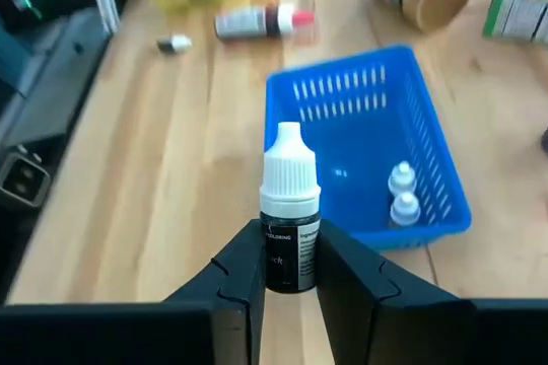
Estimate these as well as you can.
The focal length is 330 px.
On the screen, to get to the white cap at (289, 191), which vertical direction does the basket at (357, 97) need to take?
down
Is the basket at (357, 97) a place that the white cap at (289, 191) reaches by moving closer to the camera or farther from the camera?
farther
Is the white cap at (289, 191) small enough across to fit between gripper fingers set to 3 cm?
yes
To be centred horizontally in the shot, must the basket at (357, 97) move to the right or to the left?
left
